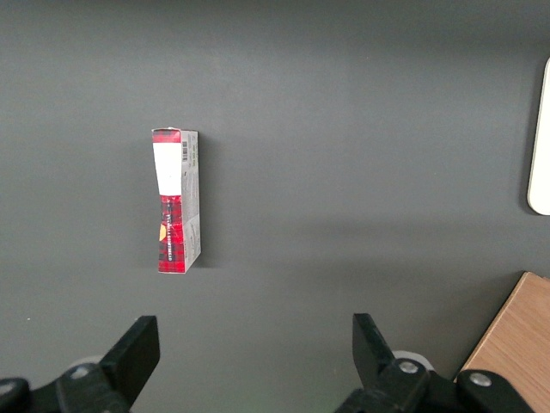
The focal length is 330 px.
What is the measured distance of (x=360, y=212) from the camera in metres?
0.557

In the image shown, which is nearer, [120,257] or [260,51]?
[260,51]

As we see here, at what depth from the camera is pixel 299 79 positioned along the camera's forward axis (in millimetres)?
510

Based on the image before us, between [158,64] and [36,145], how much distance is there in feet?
0.778

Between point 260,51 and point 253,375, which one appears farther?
point 253,375

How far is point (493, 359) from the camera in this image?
56.3 cm

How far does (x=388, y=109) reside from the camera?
1.702ft

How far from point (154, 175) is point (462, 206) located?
0.523 m

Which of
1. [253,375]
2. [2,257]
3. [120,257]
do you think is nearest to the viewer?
[2,257]

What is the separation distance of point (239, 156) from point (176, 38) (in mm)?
197

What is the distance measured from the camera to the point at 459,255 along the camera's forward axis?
1.881 feet

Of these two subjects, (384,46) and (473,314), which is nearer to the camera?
(384,46)

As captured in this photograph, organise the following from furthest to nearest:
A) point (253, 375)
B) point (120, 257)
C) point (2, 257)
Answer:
1. point (253, 375)
2. point (120, 257)
3. point (2, 257)

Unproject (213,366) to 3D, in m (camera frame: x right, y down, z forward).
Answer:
(-0.119, 0.289, 0.619)

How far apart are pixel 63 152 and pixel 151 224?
0.177 metres

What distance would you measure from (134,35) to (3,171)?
0.887 ft

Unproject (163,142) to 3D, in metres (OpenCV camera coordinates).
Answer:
(-0.153, -0.092, 0.447)

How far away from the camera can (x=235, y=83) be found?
51.0 centimetres

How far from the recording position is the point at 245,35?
1.631 ft

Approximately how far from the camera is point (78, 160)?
1.747ft

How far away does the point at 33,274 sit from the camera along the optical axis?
57.6cm

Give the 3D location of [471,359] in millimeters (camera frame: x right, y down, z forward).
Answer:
(352, 269, 601)

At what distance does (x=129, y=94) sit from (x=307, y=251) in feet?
1.245
